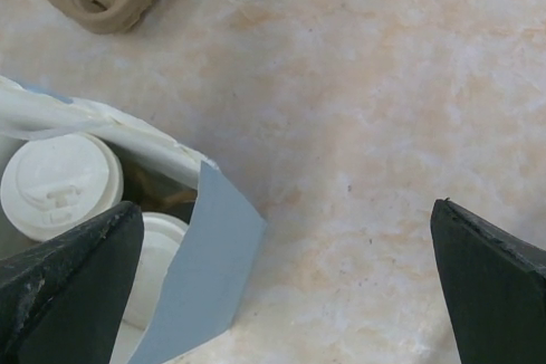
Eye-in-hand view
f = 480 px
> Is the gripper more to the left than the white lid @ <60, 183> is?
No
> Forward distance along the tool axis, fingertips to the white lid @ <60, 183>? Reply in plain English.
About 13.5 cm along the axis.
